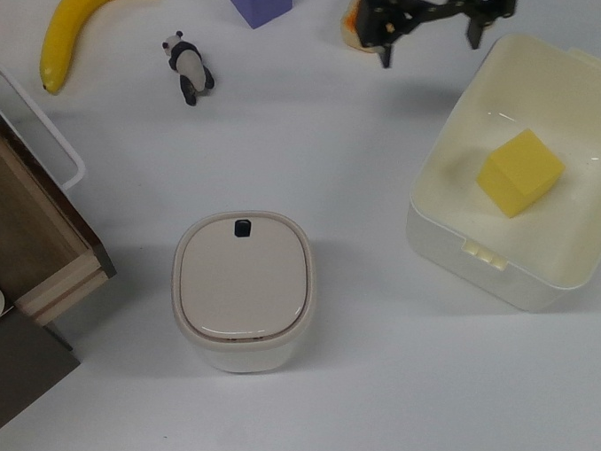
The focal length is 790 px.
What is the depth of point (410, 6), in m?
0.701
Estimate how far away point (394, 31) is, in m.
0.726
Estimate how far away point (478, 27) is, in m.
0.758
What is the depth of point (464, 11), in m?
0.718
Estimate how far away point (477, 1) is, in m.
0.733
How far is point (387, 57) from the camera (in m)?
0.761
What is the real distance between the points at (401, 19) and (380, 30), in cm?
2.3
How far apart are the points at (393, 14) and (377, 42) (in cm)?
3.1
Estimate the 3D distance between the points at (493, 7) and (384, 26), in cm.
10.5
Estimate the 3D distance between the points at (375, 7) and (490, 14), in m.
0.126
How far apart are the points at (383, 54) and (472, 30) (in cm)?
9.3
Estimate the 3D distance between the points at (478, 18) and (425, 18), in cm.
6.1
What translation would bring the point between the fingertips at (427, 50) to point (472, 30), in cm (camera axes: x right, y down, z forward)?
4.3, -1.7, -1.2
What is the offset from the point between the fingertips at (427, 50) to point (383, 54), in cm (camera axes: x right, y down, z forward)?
-4.6, 0.8, -2.4
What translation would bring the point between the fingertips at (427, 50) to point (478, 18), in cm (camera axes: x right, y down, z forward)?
4.1, -2.3, -4.6
